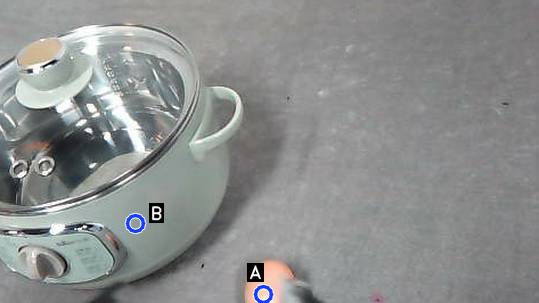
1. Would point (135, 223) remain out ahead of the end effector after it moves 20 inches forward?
no
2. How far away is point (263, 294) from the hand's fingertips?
11.2 inches
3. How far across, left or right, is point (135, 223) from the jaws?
2.4 inches to the left
